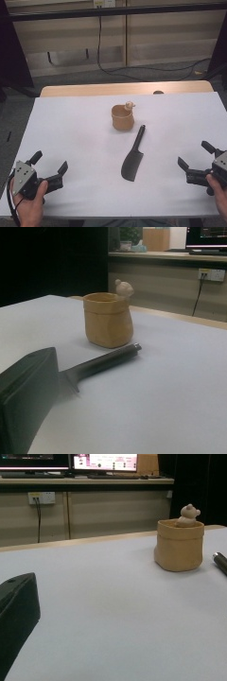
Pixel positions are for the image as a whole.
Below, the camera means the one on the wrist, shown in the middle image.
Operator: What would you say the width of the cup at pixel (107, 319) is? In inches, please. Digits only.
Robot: 3.0
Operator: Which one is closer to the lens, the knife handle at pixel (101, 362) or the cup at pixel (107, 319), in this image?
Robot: knife handle
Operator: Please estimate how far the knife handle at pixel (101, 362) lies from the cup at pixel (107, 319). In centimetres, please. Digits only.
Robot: 7.6
